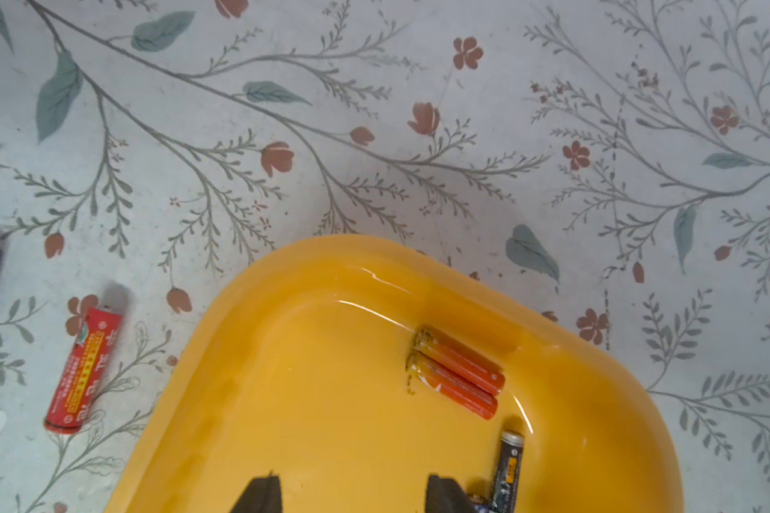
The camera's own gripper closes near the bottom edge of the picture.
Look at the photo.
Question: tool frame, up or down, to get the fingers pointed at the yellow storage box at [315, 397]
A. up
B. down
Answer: B.

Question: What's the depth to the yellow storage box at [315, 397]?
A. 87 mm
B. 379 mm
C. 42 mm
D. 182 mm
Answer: D.

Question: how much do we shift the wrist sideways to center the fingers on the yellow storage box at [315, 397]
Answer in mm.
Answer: Left by 17 mm.

